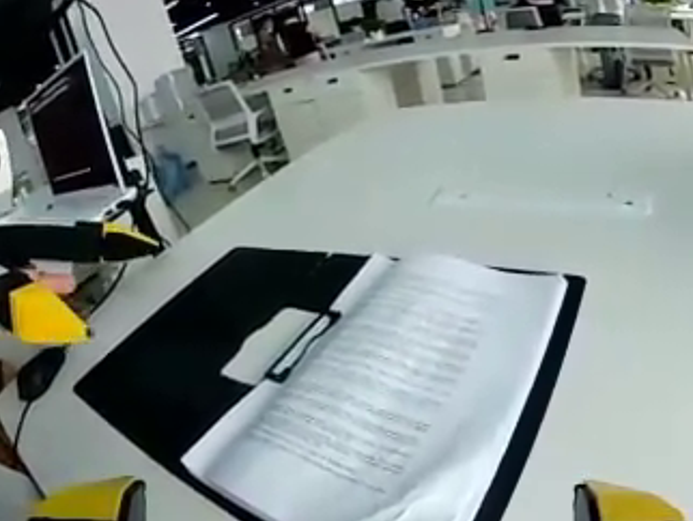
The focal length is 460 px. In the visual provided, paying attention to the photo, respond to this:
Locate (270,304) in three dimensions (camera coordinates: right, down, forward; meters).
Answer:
(-0.085, 0.048, 0.499)

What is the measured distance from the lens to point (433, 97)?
11.310 feet

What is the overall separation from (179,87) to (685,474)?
4143 millimetres

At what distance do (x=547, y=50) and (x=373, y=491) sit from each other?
238.2 centimetres

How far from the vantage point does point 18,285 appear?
19.6cm

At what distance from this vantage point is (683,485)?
188 millimetres

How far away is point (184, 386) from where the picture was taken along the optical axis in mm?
409

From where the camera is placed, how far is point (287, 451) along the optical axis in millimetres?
293

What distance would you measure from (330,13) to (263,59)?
1080 millimetres

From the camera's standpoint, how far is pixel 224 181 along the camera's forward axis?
148.59 inches

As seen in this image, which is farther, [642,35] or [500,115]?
[642,35]

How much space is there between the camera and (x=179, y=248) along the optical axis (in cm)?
75.0

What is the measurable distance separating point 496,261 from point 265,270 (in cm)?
28.7

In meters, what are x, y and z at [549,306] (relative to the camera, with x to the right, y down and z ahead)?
(0.172, 0.037, 0.358)

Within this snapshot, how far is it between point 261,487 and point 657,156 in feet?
2.258

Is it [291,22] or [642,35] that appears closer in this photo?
[642,35]

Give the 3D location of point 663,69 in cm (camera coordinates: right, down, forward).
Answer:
(280.7, -176.6, 308.0)

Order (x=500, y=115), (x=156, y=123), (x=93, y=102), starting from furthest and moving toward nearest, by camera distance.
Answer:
(x=156, y=123) > (x=500, y=115) > (x=93, y=102)

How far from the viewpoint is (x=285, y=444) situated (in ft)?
0.979

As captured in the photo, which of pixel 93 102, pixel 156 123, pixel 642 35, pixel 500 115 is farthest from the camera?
pixel 156 123

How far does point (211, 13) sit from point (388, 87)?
11.388 feet

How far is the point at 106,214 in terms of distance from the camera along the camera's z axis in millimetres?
624

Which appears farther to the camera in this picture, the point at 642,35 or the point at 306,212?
the point at 642,35
